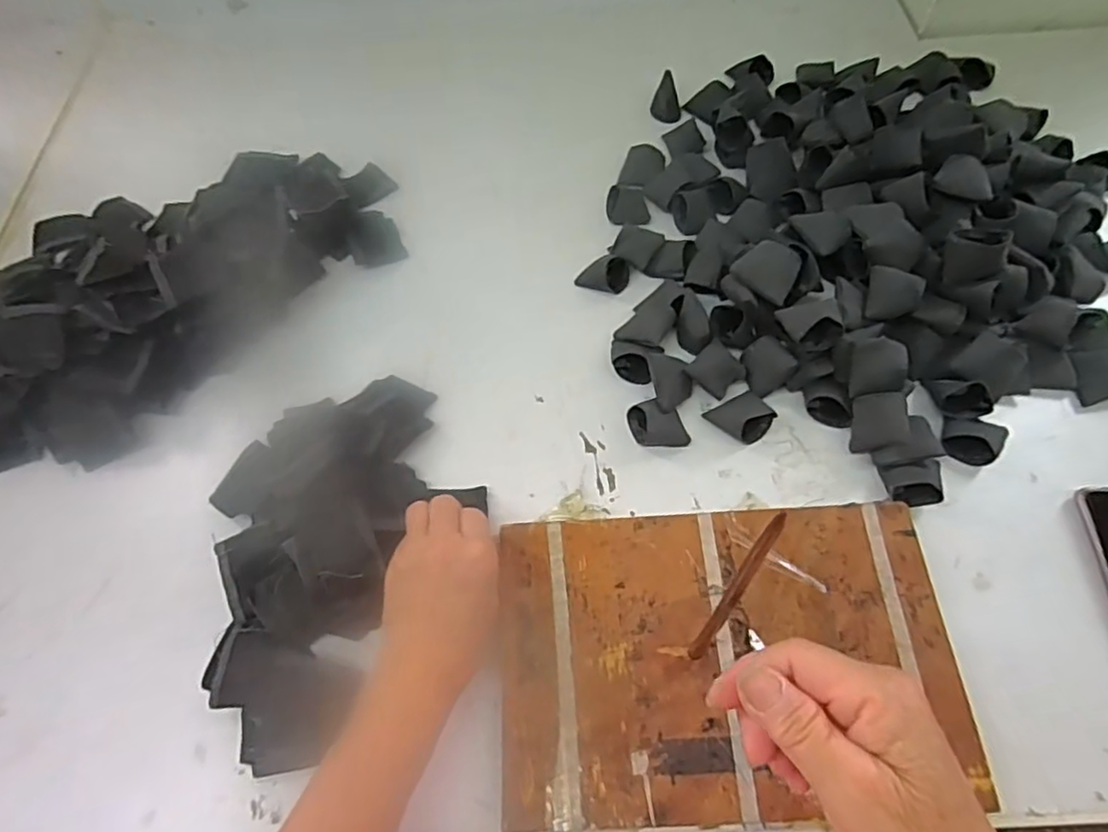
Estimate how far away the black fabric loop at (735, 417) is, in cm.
46.9
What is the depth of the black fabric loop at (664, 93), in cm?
63.6
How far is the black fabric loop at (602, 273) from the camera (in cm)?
53.9
